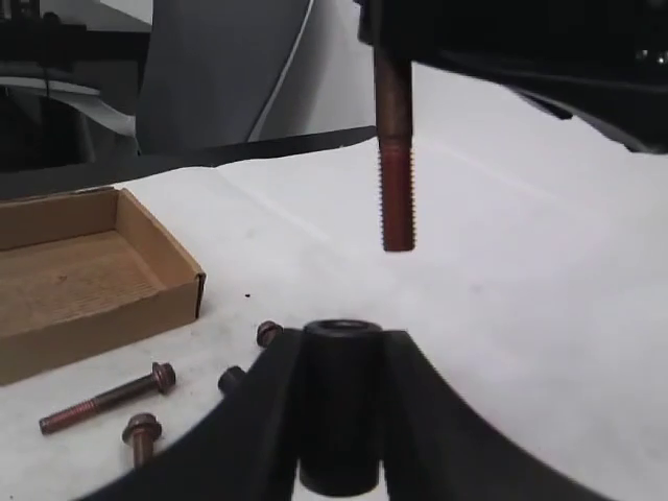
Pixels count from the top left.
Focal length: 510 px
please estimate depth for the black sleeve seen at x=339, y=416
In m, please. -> 0.103 m.
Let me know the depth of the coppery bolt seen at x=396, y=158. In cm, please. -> 12.7 cm.
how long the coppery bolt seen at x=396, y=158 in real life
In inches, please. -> 1.9 in.
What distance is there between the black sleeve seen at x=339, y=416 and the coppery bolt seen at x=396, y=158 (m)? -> 0.062 m.
